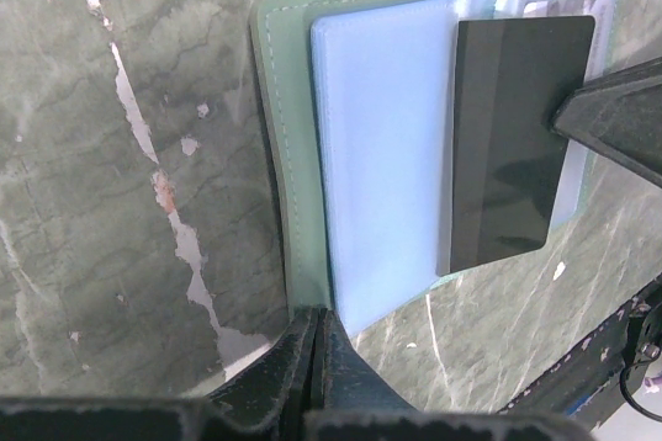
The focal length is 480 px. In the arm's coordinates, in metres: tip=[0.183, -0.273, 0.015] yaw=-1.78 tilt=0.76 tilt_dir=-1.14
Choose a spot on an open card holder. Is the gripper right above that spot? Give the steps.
Open card holder: at (379, 163)
Where the gripper would land: (322, 309)
Error right in the image ≈ 0.013 m
Error up in the image ≈ 0.048 m
Image right, in the arm's axes = (cos(yaw), sin(yaw)) = (cos(-1.78), sin(-1.78)) = (-0.208, -0.978)
Image up, in the arm's axes = (-sin(yaw), cos(yaw)) = (0.978, -0.208)
Move = error right × image right + error up × image up = 0.013 × (-0.208, -0.978) + 0.048 × (0.978, -0.208) = (0.044, -0.023) m
Target = tip + move = (0.183, -0.273) + (0.044, -0.023) = (0.227, -0.296) m
Length of the move = √(0.044² + (-0.023)²) = 0.050 m
Lined up (within 0.02 m)? 0.050 ≥ 0.02, so no
